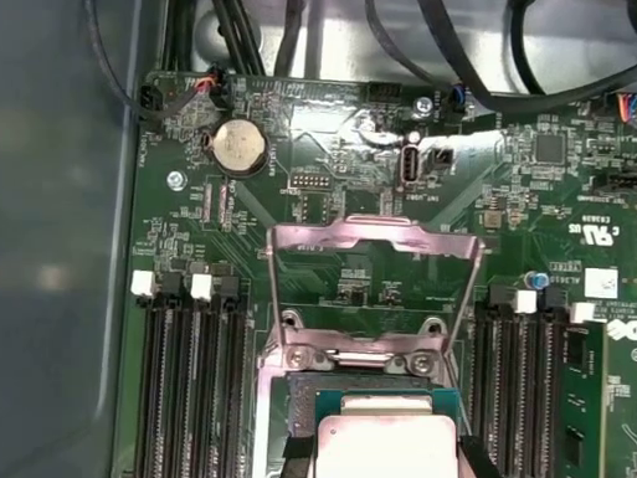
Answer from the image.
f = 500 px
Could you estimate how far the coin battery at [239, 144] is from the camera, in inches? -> About 7.4 inches from the camera.
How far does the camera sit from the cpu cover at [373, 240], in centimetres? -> 19.2 centimetres from the camera.
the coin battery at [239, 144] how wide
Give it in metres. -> About 0.023 metres, judging by the image.
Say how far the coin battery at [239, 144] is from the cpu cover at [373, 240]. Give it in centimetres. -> About 6.3 centimetres.
